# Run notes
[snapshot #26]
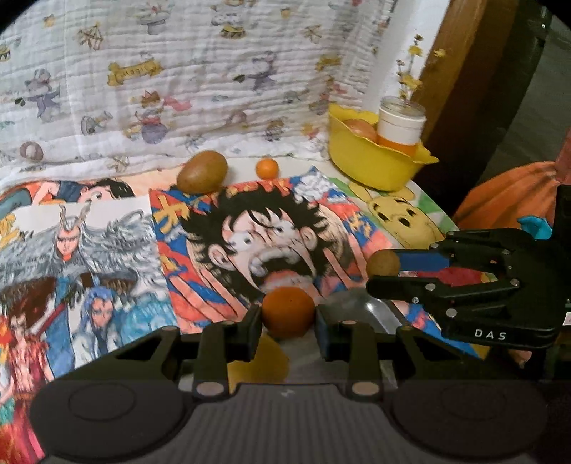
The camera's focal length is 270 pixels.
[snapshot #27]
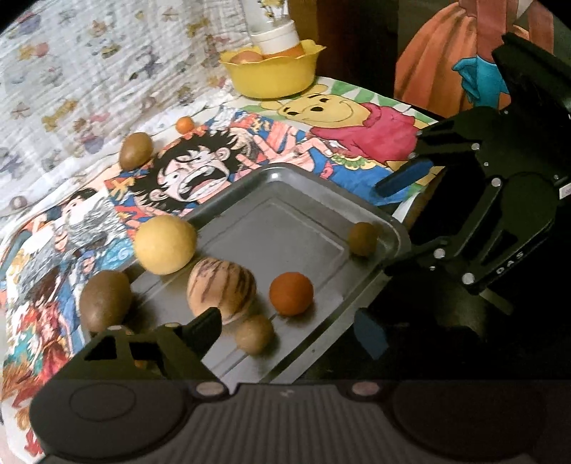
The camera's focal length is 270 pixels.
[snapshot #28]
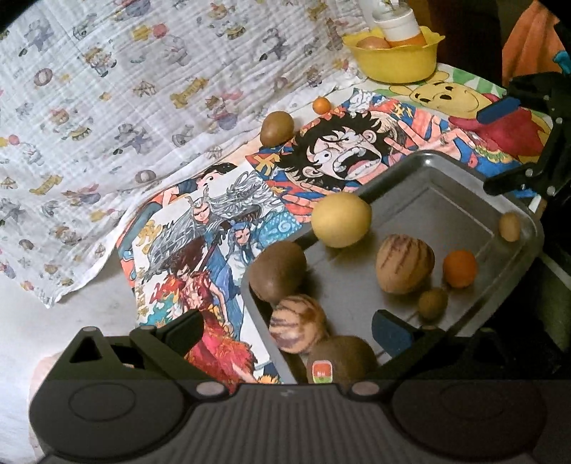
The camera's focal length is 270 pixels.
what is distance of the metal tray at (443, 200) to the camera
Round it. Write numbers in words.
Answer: ten inches
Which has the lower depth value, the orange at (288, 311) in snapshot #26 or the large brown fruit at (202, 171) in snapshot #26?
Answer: the orange
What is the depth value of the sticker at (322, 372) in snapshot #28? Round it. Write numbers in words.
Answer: seven inches
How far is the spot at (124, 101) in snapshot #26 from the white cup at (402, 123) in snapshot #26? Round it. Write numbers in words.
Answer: sixteen inches
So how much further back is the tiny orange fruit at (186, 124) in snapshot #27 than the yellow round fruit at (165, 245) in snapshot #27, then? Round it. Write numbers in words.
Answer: eight inches
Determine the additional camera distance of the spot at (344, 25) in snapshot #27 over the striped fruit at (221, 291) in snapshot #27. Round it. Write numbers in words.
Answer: ten inches
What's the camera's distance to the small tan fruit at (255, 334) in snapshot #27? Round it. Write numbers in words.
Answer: seven inches
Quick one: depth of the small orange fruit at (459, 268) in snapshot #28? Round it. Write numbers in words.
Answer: eight inches
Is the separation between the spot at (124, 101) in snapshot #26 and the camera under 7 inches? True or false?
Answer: false
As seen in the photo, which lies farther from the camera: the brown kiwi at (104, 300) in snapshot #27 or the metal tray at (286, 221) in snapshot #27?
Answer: the metal tray
